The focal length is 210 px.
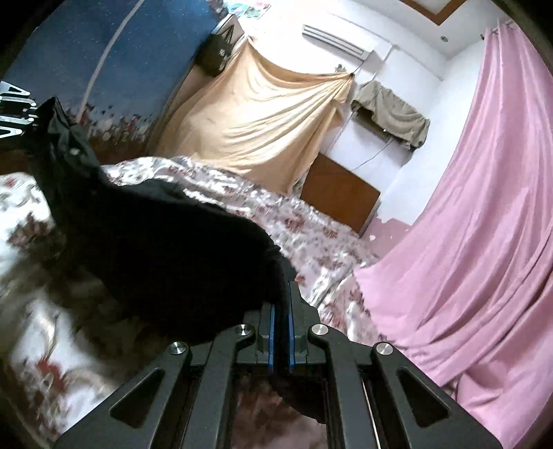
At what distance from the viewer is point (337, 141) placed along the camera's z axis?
1.89 meters

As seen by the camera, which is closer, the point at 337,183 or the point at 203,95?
the point at 203,95

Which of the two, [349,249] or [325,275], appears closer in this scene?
[325,275]

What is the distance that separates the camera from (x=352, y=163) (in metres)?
1.92

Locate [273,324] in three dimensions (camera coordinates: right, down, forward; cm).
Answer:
(-0.3, 3.5, 8.0)

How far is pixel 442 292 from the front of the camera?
2.075 feet

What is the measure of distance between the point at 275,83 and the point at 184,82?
0.81m

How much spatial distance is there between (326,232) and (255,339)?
1358 millimetres

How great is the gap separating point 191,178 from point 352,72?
195.9 centimetres

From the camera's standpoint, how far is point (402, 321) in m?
0.68

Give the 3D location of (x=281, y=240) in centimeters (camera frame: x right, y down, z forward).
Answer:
(0.3, 1.8, 89.5)

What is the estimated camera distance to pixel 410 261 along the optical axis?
2.779 ft

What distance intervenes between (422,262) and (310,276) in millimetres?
521

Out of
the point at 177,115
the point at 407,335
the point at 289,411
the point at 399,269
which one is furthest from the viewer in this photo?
the point at 177,115

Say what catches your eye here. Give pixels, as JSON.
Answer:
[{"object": "jacket", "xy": [162, 249]}]

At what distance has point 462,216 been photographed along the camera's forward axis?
684mm

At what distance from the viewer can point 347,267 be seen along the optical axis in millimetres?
1006

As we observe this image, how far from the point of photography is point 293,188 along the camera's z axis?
1.93 metres
